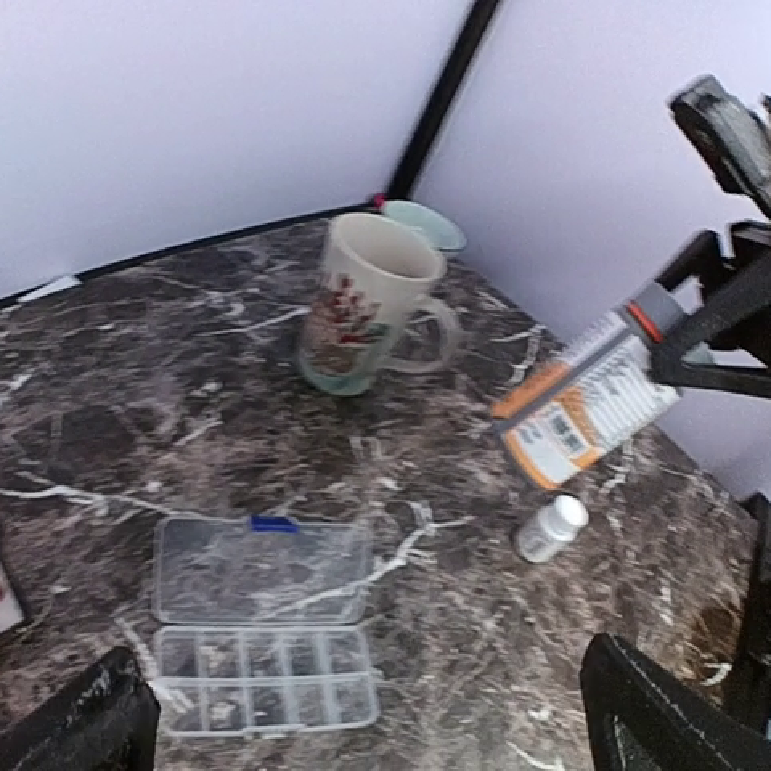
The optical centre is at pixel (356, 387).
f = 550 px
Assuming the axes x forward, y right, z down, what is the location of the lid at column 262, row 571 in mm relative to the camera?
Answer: (348, -63, 121)
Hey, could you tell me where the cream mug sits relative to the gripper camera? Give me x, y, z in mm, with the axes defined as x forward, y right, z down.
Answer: (426, -13, -52)
